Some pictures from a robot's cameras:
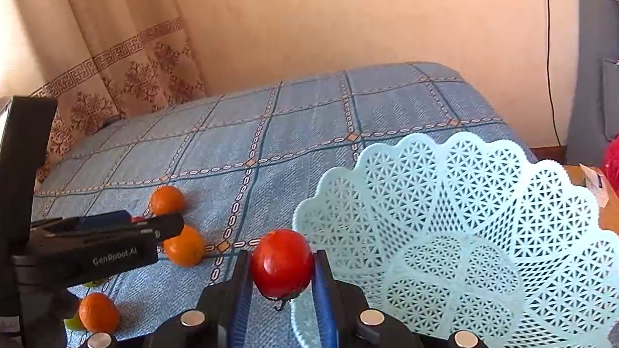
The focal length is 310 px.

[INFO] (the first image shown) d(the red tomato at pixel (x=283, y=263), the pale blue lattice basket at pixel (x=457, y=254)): 0.155 m
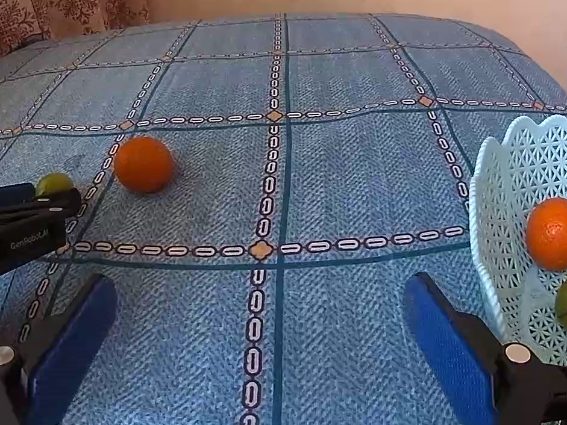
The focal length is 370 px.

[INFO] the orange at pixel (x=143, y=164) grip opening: 0.042 m
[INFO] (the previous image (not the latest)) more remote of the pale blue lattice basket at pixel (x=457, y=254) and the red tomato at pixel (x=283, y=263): the pale blue lattice basket
